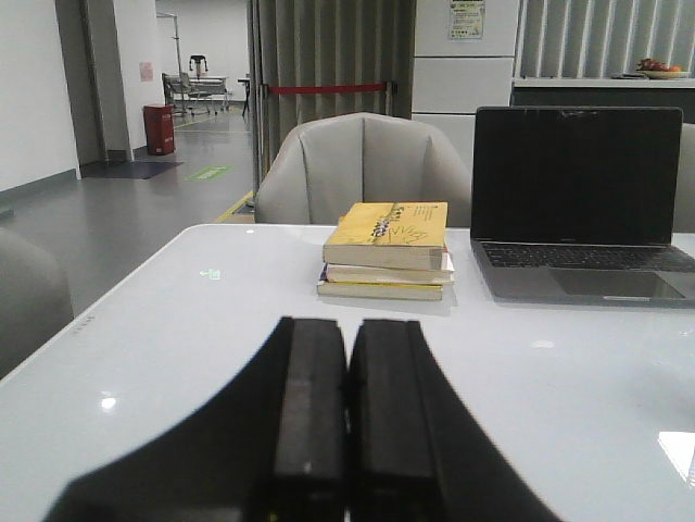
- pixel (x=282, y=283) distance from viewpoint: 69.3 centimeters
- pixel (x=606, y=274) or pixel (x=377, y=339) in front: Pixel (x=377, y=339)
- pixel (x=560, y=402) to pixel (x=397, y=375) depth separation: 35.8 centimeters
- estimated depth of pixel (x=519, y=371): 49.5 centimeters
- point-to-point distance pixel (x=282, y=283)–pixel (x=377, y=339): 59.8 centimeters
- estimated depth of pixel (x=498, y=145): 80.7 centimeters
